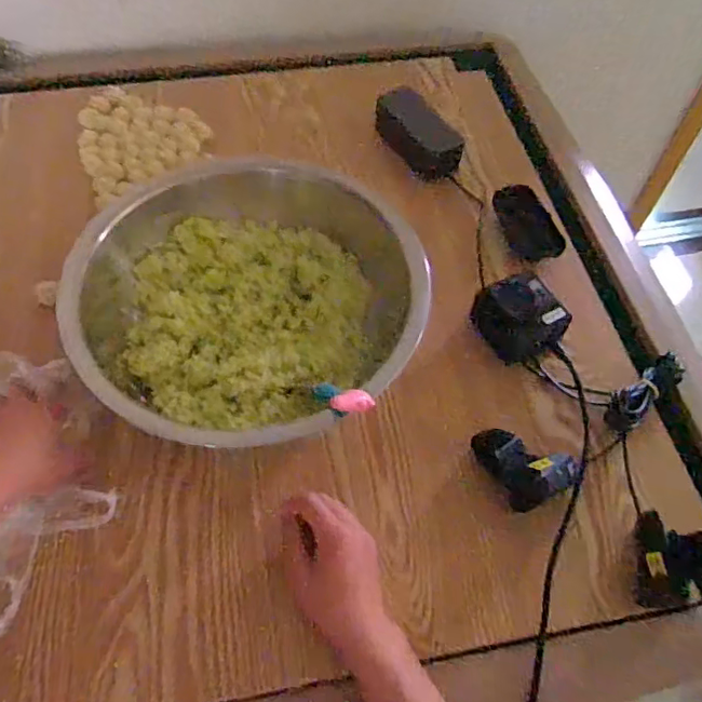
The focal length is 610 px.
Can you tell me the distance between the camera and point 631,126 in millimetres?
1536

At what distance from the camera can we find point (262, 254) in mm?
678

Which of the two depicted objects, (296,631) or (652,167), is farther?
(652,167)

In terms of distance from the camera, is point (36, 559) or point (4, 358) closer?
point (36, 559)

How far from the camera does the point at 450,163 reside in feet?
2.519

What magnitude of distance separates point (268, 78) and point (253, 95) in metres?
0.052

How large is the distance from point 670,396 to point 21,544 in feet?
2.049

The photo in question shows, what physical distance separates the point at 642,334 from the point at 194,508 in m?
0.510

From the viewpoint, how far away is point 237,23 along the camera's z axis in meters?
1.084

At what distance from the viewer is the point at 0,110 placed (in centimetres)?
85.9

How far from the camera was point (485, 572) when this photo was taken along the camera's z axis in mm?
528

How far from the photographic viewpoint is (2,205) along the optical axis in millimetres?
774

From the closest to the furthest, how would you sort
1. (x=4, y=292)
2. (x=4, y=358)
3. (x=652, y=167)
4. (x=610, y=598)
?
(x=610, y=598) < (x=4, y=358) < (x=4, y=292) < (x=652, y=167)

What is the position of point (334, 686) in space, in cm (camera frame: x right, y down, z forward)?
(-1.3, 25.5, 46.1)

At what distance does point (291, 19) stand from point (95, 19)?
13.71 inches

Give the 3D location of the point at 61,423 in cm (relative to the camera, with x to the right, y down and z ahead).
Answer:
(-25.5, 6.4, 53.3)

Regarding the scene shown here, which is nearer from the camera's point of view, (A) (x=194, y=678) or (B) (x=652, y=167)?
(A) (x=194, y=678)

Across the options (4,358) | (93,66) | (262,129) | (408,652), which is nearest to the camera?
(408,652)

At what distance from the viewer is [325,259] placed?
2.233 feet

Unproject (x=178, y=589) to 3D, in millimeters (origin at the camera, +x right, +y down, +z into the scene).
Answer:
(-146, 201, 514)

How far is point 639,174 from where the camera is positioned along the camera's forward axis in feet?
5.109

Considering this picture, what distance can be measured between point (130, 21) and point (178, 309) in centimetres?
67.9

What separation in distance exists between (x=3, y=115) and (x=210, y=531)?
2.249ft
